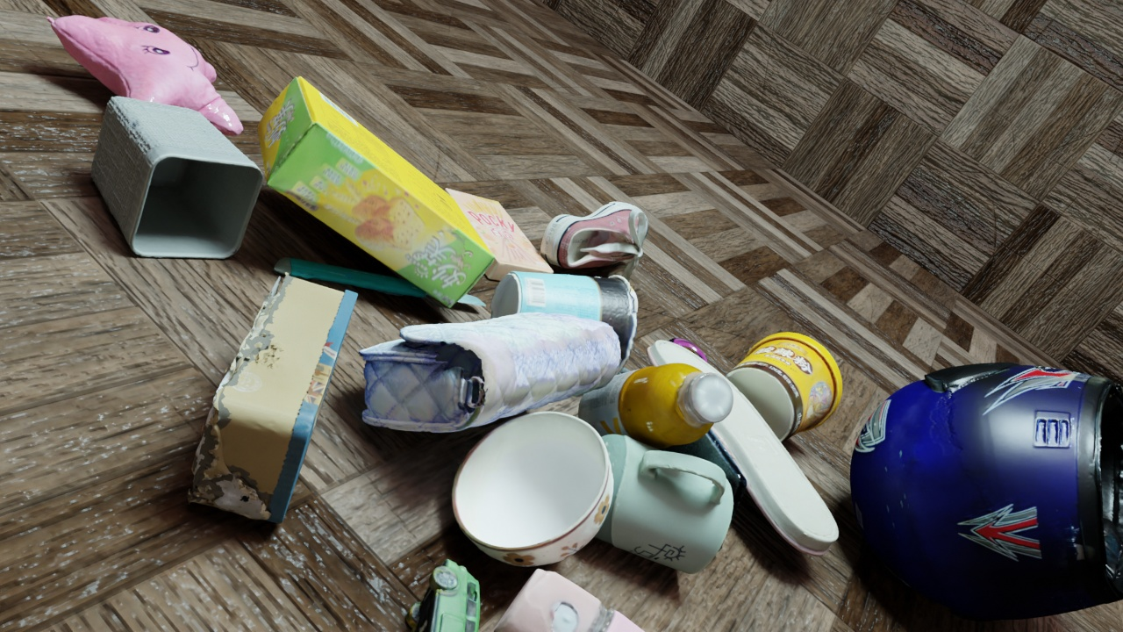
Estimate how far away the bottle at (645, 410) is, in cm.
66.8
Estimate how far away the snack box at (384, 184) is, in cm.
75.7
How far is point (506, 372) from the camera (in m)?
0.595
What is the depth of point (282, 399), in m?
0.497
